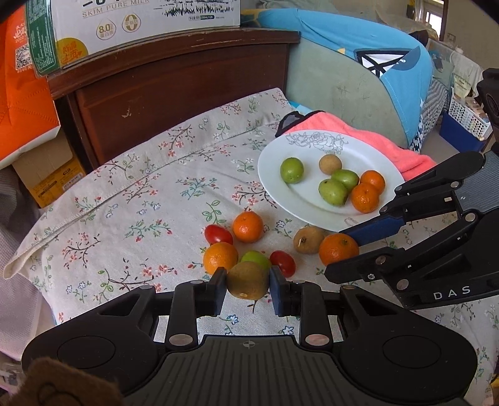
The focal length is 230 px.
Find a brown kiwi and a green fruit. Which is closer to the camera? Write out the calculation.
Brown kiwi: pixel (307, 240), depth ≈ 20.5 cm
Green fruit: pixel (292, 166), depth ≈ 26.3 cm
Comparison: 20.5 < 26.3
Closer: brown kiwi
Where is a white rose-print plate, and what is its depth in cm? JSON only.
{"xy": [300, 199], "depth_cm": 25.6}
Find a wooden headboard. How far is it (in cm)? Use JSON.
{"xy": [125, 95], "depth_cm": 25.7}
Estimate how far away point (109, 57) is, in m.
0.20
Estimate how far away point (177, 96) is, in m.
0.32
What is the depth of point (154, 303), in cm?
9.0
